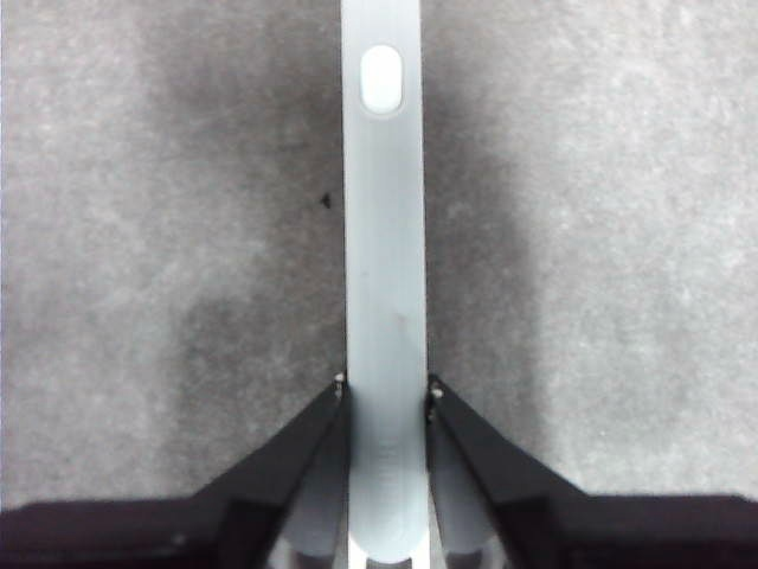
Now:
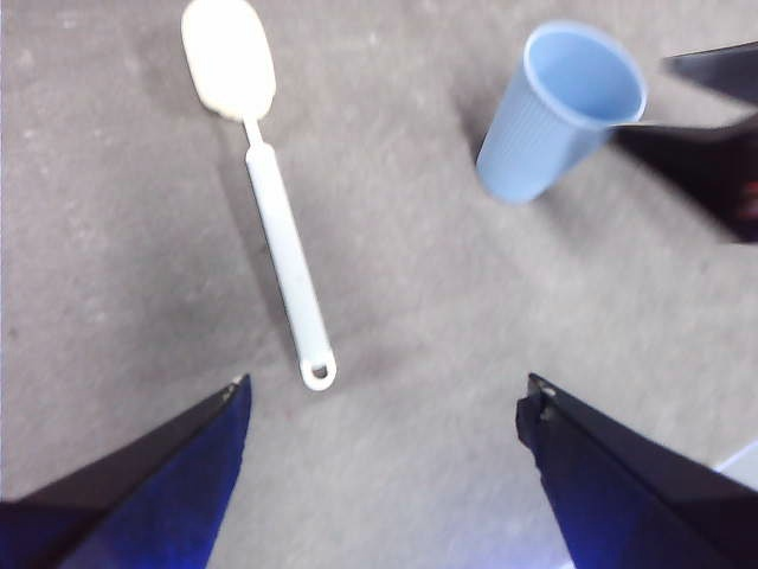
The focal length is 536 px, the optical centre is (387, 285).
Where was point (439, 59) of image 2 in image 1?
out of view
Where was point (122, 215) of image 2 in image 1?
[11, 47]
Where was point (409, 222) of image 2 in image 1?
[694, 197]
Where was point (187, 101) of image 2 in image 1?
out of view
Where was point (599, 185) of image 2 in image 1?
out of view
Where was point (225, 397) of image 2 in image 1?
on the gripper
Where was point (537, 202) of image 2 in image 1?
out of view
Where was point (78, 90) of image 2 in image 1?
out of view
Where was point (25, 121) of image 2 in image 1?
out of view
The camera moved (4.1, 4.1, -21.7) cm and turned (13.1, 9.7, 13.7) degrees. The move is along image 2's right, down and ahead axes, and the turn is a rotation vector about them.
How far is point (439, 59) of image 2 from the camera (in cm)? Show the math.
Match in image 1: out of view, so can't triangulate
Estimated depth ≈ 46.3 cm
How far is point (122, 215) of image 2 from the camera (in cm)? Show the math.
Match in image 1: (11, 47)
Lens distortion: small
Corrected for the turn = (11, 47) rotated by (-13.1, -9.7, -13.7) degrees = (-153, 270)
Disparity in x = -153 − 122 = -275 px
Pixels from centre = -153 − 387 = -540 px
Depth = (focal length × move right − pixels from centre × move ahead) / disparity = (536 × 4.1 − (-540) × (-21.7)) / (-275) = (2197.6 − 11718) / (-275) = -9520.4 / (-275) = 34.6 cm
